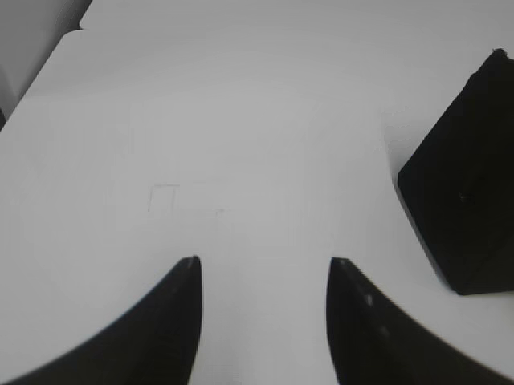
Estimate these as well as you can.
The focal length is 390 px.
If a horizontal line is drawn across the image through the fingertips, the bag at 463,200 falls above it.
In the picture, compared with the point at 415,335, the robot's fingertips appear higher.
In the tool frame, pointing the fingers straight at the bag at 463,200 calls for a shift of 156 millimeters to the right and 51 millimeters down.
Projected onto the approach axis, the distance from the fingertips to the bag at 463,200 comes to 186 millimeters.
